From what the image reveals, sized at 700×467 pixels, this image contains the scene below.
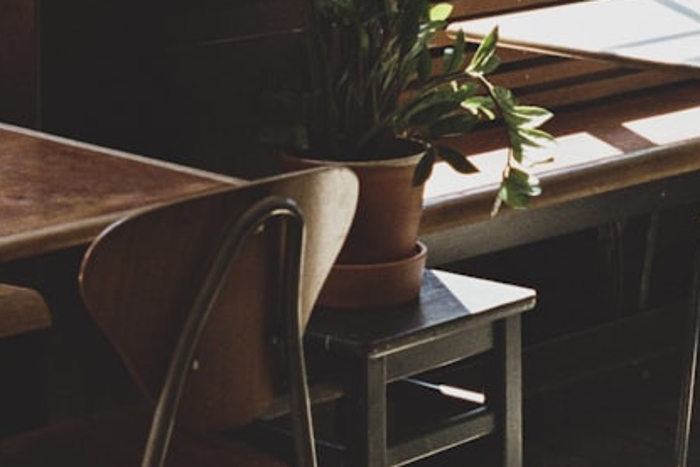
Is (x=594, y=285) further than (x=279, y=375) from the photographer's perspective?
Yes

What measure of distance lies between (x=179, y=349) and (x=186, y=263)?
10 centimetres

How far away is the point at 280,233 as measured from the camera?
2781 mm

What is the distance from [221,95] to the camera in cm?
423

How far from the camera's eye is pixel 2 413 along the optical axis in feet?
13.0

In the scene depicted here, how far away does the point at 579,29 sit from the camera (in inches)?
184

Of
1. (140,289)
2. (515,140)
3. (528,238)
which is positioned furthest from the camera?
(528,238)

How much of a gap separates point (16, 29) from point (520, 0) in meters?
1.69

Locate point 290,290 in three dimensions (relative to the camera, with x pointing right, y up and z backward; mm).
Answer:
(-72, -70, -2803)

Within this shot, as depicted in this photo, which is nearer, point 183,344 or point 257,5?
point 183,344

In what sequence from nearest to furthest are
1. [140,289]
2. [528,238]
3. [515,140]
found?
[140,289] < [515,140] < [528,238]

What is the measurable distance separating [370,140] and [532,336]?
144 cm

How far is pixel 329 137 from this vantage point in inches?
151

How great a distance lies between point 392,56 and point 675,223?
1941 millimetres

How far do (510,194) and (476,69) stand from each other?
0.72ft

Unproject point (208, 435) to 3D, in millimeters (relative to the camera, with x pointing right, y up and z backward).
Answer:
(-198, -282, -3197)

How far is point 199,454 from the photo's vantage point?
10.1 feet

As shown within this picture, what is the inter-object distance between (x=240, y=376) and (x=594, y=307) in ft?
8.45

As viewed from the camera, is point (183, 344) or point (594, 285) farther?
point (594, 285)

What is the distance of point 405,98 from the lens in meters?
4.69

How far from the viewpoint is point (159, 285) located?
106 inches

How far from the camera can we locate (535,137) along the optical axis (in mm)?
3794

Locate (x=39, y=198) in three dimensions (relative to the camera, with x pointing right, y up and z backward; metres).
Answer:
(-0.42, 0.05, -3.10)
